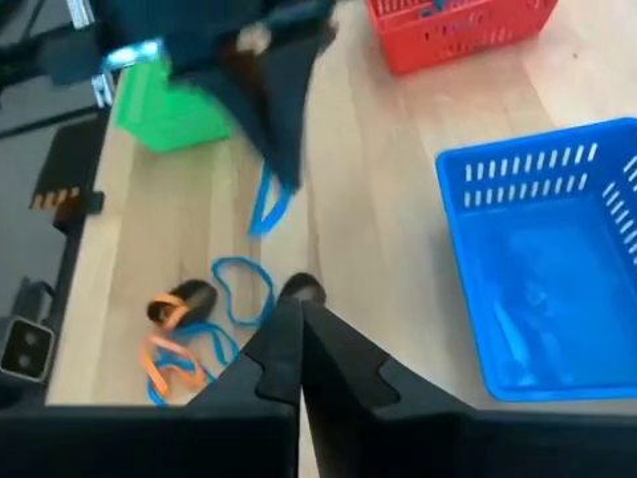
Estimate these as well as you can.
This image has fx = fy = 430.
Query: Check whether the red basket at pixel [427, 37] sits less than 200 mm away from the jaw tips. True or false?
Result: false
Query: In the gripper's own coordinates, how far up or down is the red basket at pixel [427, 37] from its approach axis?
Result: 90 mm up
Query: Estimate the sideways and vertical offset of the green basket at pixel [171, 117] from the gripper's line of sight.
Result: 95 mm left / 25 mm up
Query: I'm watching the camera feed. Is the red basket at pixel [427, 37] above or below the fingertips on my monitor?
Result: above
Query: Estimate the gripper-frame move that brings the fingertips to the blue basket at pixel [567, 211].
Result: 192 mm right / 25 mm down / 179 mm forward
